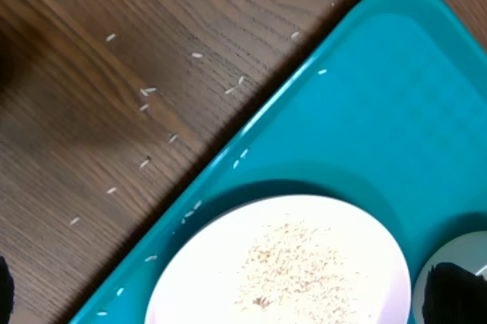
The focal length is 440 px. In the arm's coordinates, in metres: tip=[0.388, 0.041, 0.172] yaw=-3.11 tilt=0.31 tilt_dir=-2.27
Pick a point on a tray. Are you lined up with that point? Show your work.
Tray: at (398, 130)
Going straight down, the gripper lands at: (156, 118)
Gap right in the picture ≈ 0.164 m
Gap up in the picture ≈ -0.012 m
Picture right, in the arm's axes = (cos(yaw), sin(yaw)) = (cos(-3.11), sin(-3.11)) = (-1.000, -0.032)
Picture up, in the arm's axes = (-sin(yaw), cos(yaw)) = (0.032, -1.000)
Move = gap right × picture right + gap up × picture up = 0.164 × (-1.000, -0.032) + (-0.012) × (0.032, -1.000) = (-0.164, 0.007) m
New position = tip + move = (0.388, 0.041) + (-0.164, 0.007) = (0.224, 0.048) m
Distance to move = √((-0.164)² + 0.007²) = 0.164 m
Lined up (within 0.02 m)? 0.164 ≥ 0.02, so no
